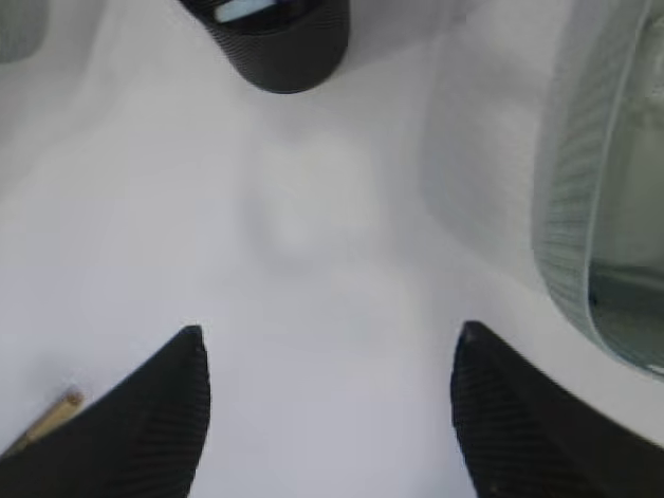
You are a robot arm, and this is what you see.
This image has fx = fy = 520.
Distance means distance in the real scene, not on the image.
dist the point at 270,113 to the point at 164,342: 6.2 inches
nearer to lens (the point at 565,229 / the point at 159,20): the point at 565,229
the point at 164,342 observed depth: 13.0 inches
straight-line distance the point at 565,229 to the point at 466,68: 4.5 inches
